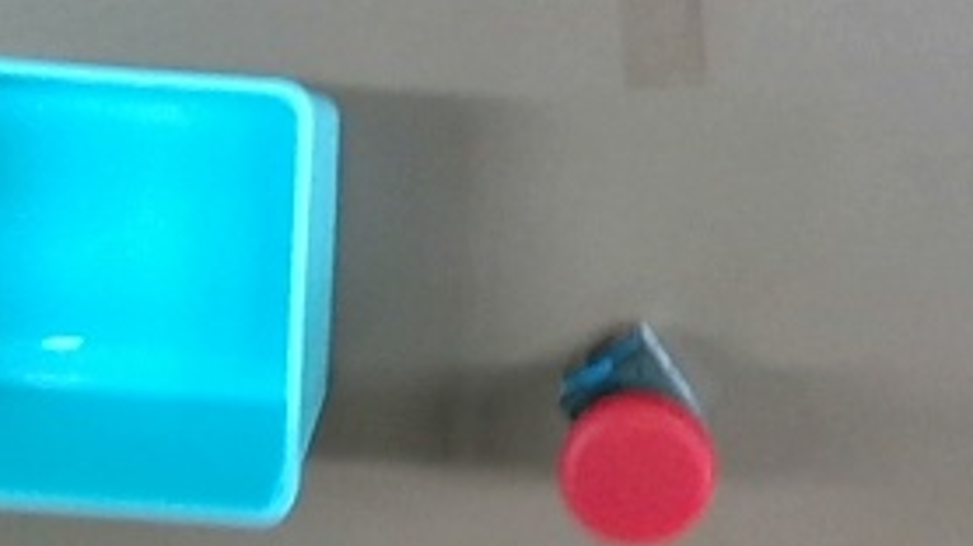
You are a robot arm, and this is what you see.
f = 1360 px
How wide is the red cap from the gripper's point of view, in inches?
1.4
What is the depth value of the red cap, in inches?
12.7
